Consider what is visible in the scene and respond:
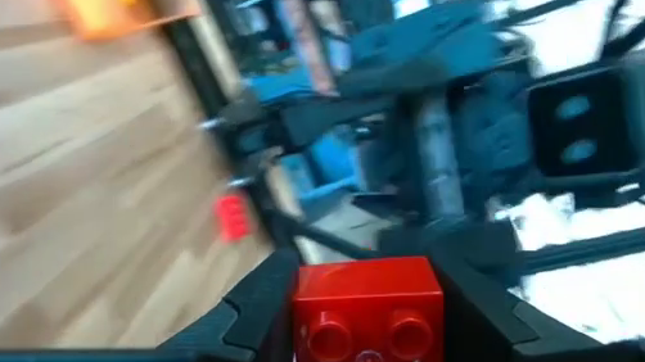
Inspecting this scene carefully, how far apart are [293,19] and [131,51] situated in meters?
1.142

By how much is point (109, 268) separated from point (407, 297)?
39.3 cm

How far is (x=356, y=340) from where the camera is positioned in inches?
3.31

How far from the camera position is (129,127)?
485 mm

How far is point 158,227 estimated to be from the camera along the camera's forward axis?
48.5 centimetres

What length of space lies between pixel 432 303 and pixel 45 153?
0.398m

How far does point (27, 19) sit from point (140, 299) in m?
0.291

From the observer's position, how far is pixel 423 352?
8.1cm

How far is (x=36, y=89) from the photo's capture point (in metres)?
0.382

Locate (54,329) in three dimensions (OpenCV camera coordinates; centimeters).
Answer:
(-21.8, 12.1, 33.2)

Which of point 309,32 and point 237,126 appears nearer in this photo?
point 237,126

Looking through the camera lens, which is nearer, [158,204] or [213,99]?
[158,204]

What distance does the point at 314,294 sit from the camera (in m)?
0.086

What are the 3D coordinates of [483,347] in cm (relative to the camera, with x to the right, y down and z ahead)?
(2.6, 2.7, 6.7)

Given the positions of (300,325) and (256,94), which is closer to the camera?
(300,325)

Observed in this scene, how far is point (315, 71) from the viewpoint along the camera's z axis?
1.666 meters

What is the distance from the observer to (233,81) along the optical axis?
2.538 feet

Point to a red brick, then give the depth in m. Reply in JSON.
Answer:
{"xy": [368, 335], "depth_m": 0.084}
